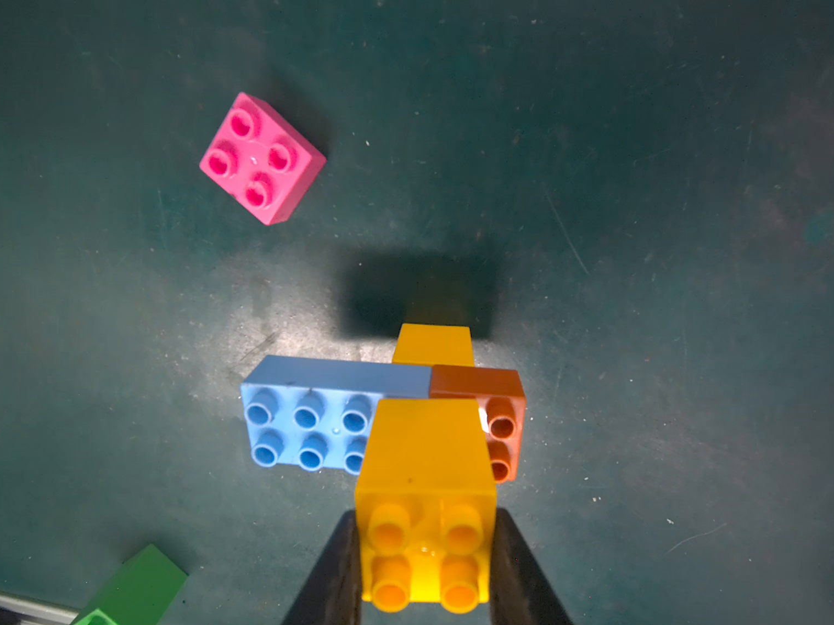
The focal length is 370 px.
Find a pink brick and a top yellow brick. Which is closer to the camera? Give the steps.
Pink brick: pixel (262, 158), depth ≈ 14.0 cm
Top yellow brick: pixel (426, 455), depth ≈ 9.1 cm
Compare the depths: 9.1 < 14.0
Closer to the camera: top yellow brick
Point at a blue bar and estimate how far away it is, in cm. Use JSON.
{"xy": [307, 432], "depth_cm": 12.7}
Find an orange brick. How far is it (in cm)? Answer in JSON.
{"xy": [502, 427], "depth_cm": 12.3}
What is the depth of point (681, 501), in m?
0.200
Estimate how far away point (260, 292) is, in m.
0.177
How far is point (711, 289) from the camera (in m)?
0.164
